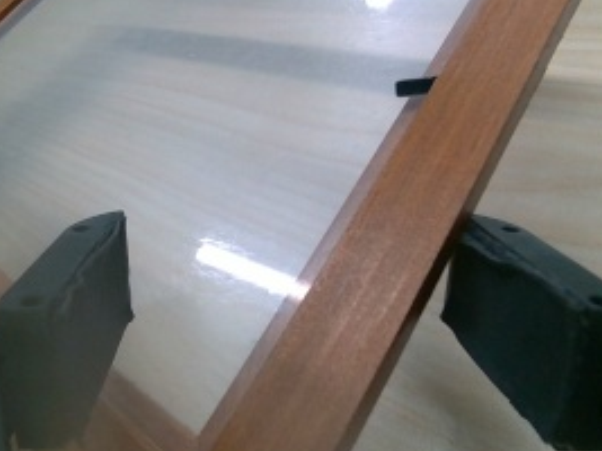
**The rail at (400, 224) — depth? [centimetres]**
Its depth is about 8.4 cm.

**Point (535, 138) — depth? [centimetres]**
Its depth is about 16.8 cm.

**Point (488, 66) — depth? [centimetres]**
Its depth is about 9.6 cm.

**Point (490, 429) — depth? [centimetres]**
Its depth is about 12.0 cm.

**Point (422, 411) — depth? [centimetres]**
Its depth is about 12.6 cm.

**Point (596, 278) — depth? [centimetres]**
Its depth is about 7.4 cm.

